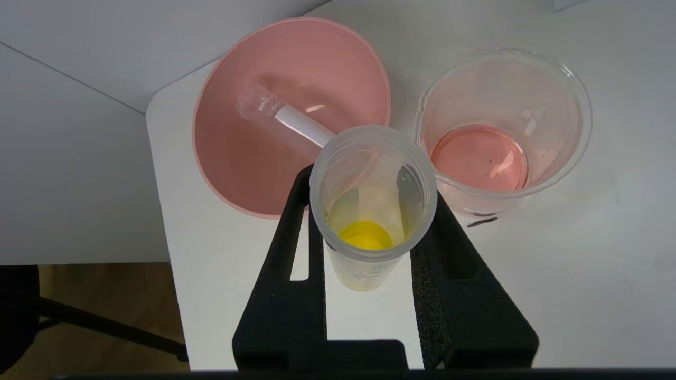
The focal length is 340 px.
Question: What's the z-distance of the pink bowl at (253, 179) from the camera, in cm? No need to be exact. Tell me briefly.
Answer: That's 28 cm.

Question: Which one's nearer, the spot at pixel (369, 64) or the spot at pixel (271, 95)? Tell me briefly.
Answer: The spot at pixel (369, 64), it seems.

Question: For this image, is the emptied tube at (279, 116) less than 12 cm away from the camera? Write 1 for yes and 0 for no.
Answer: 0

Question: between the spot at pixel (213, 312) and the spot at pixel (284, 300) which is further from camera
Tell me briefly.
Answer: The spot at pixel (213, 312), by depth.

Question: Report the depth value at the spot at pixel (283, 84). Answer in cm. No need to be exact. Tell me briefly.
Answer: Estimated at 30 cm.

